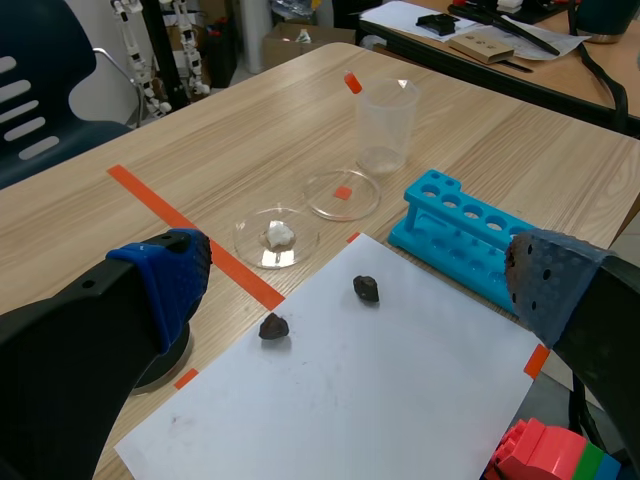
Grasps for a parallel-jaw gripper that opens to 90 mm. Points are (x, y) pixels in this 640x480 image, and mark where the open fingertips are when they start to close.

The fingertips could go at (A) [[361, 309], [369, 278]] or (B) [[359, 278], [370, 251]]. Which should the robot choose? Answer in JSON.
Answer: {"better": "A", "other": "misses"}

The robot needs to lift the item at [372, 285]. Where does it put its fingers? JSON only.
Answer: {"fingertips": [[342, 277], [391, 308]]}

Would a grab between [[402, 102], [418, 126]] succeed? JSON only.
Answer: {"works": false, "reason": "slips"}

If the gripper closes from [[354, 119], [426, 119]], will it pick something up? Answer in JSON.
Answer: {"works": false, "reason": "finger_hits_object"}

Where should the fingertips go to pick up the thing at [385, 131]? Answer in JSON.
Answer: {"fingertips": [[352, 101], [426, 106]]}

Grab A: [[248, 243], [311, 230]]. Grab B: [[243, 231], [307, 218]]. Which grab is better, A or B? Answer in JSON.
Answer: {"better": "A", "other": "slips"}

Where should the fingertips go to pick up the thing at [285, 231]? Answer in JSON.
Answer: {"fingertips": [[256, 238], [302, 233]]}

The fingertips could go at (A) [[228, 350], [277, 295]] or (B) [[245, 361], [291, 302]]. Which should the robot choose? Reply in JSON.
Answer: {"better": "B", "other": "misses"}

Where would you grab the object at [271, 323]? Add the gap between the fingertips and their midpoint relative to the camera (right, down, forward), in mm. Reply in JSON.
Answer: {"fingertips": [[248, 338], [300, 327]], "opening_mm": 46, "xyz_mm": [-43, 75, 345]}

